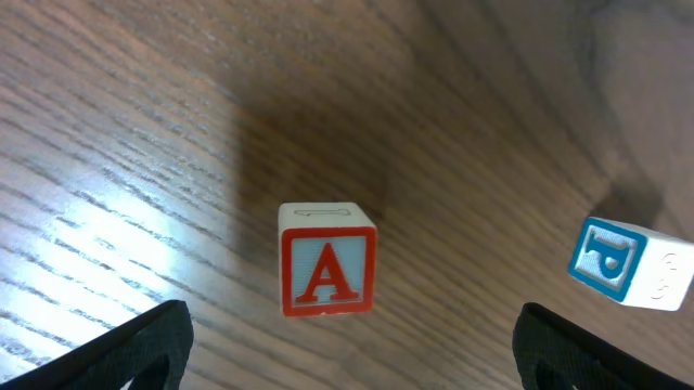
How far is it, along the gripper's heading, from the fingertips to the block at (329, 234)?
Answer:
roughly 2.0 cm
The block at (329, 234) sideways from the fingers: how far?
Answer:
left 0.5 cm
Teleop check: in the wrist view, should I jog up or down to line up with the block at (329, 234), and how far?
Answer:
up 1.5 cm
